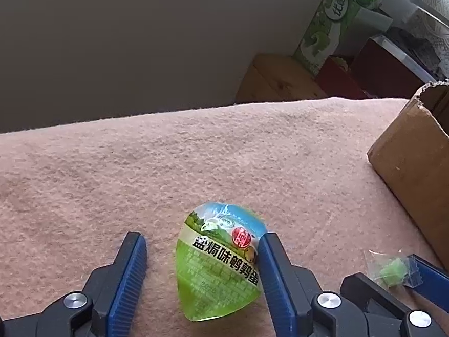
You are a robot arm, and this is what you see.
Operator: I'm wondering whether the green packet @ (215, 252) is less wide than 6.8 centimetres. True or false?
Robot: true
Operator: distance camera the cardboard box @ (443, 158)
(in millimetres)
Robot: 150 millimetres
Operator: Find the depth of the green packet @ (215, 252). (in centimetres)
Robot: 11.0 centimetres
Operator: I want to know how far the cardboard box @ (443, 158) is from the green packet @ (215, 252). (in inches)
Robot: 5.9 inches
